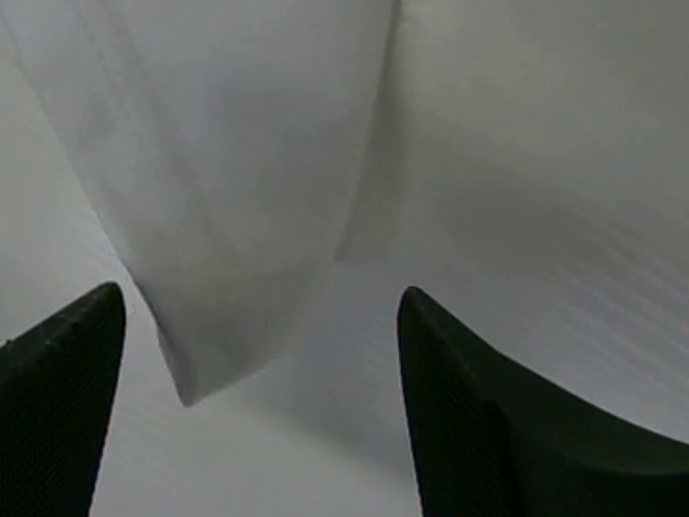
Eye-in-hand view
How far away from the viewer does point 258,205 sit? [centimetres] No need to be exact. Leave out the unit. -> 17
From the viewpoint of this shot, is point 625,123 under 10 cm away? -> No
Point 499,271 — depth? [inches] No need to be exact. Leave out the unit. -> 7
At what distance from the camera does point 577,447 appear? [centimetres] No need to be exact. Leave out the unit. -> 8
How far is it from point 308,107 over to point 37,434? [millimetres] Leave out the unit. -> 91
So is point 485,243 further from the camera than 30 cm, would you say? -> No
